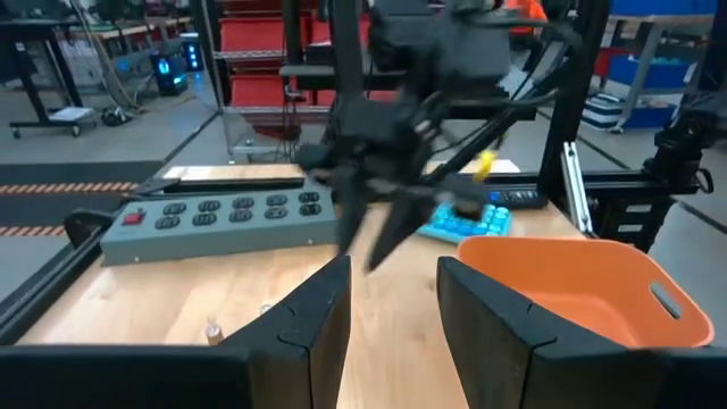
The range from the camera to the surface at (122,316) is 17 in.
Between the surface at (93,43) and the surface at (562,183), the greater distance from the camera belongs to the surface at (93,43).
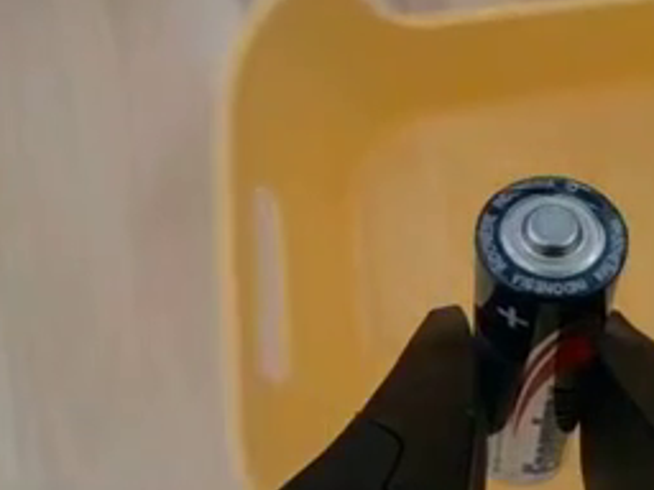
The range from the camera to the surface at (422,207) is 10 in.
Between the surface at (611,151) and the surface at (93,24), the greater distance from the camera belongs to the surface at (93,24).
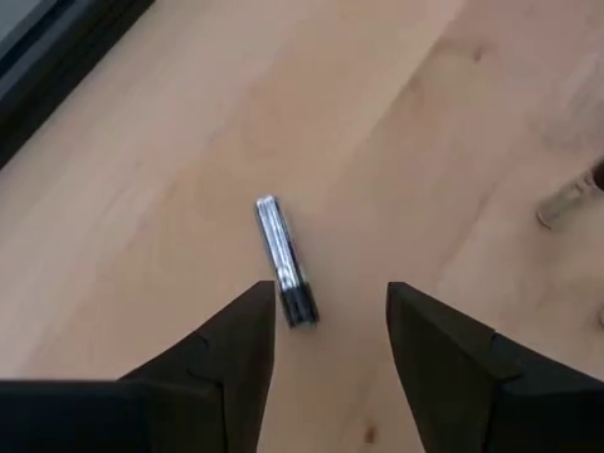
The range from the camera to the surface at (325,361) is 5 in.
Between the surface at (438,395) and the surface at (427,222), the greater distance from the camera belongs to the surface at (427,222).
